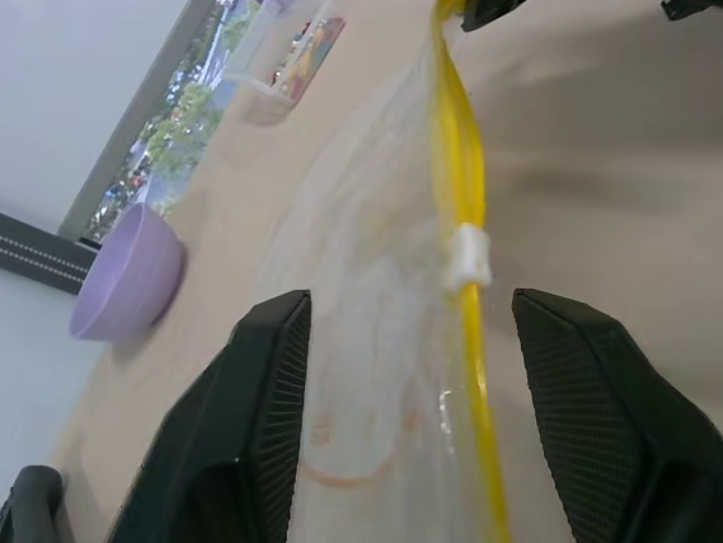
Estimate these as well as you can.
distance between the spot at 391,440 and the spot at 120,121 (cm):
64.4
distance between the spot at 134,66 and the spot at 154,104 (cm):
5.3
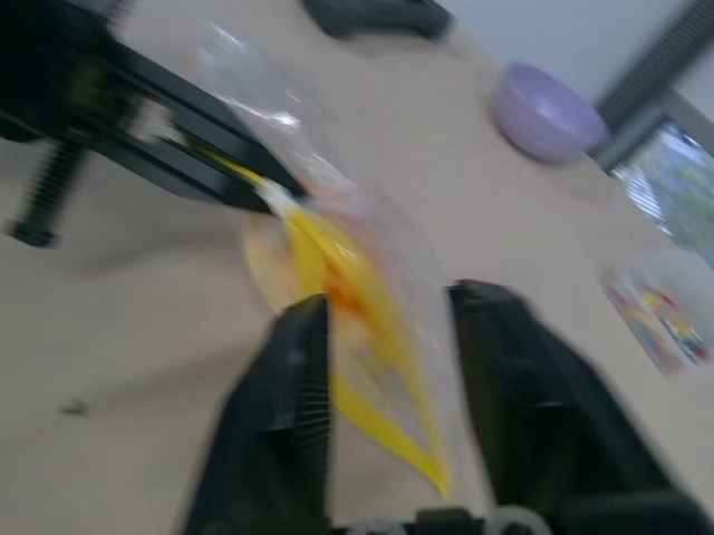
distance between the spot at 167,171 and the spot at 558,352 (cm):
13.8
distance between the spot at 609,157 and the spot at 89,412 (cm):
77.3
